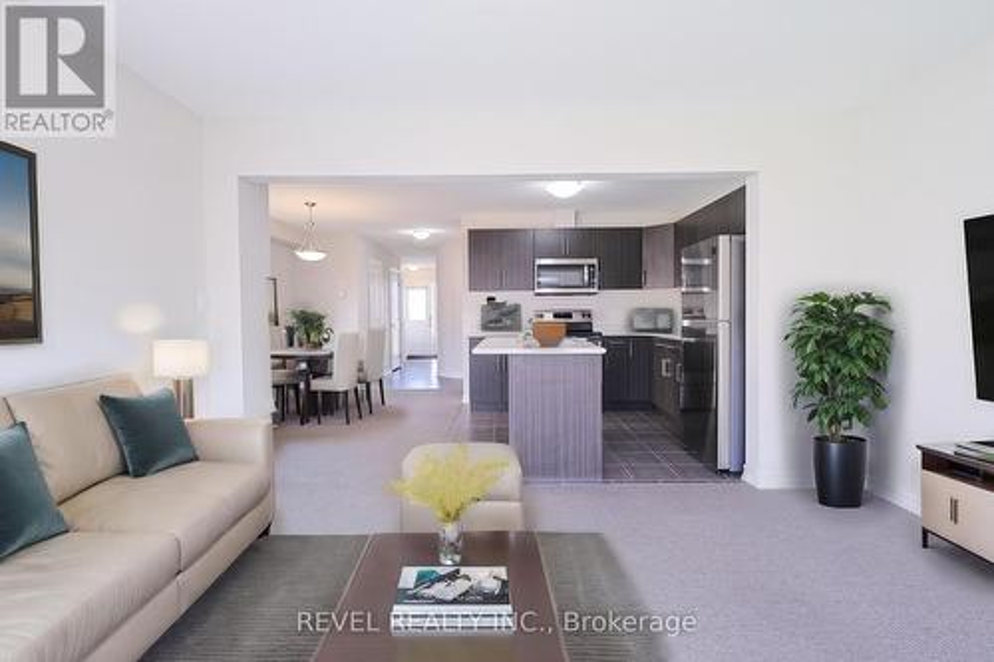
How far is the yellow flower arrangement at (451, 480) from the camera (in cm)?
182.4
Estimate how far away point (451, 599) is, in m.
1.622
